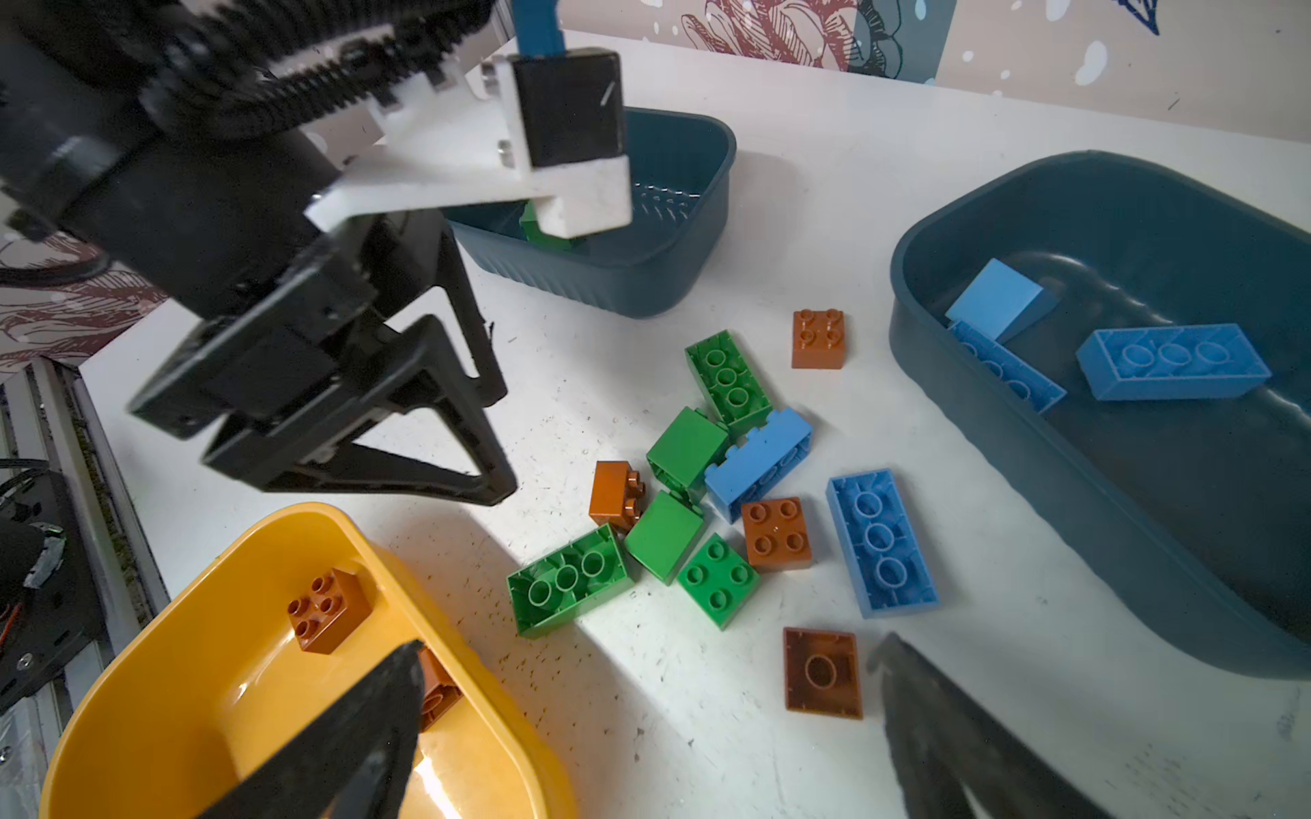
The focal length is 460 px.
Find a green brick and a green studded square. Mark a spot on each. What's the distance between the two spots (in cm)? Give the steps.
Green brick: at (717, 575), depth ≈ 23.8 cm
Green studded square: at (666, 530), depth ≈ 25.9 cm
Difference across the image ≈ 3.0 cm
Depth difference = 25.9 − 23.8 = 2.1 cm
Total distance = √(difference across the image² + depth difference²) = √(3.0² + 2.1²) = 3.7 cm
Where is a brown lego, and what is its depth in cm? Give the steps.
Position in the image: (821, 663)
Edge pixels: (785, 675), (858, 672)
Size in pixels = √((858 − 785)² + (675 − 672)²) = 73 px
Physical size ≈ 3.3 cm
Depth = focal length × physical size ÷ size in pixels = 460 × 3.3 ÷ 73 = 20.8 cm
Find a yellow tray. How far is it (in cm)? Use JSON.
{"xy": [212, 689], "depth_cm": 26.6}
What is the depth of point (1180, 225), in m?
0.249
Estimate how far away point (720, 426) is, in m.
0.281
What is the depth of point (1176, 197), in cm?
24.7
